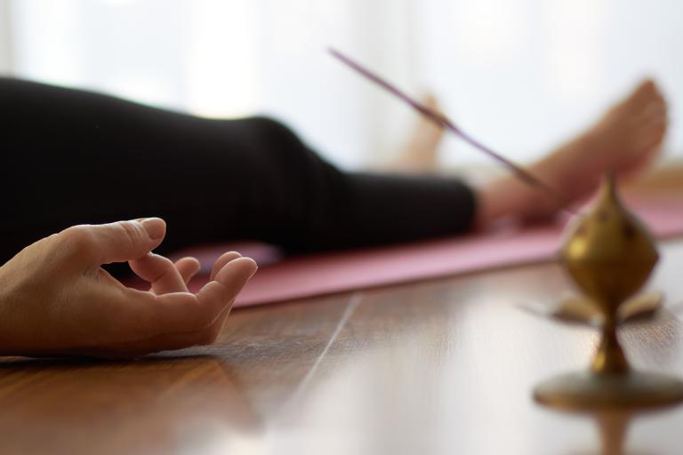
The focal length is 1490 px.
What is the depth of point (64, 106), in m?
1.31
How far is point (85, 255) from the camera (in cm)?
98.4
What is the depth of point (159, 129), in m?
1.42
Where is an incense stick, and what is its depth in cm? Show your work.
Position in the image: (453, 128)
Edge pixels: (330, 48), (574, 211)
Size in the image = √((574 - 330)² + (211 - 48)²) = 293 px
Physical size ≈ 19.0 cm
Distance from the camera = focal length × physical size / size in the image = 1490 × 19.0 / 293 = 96.6 cm
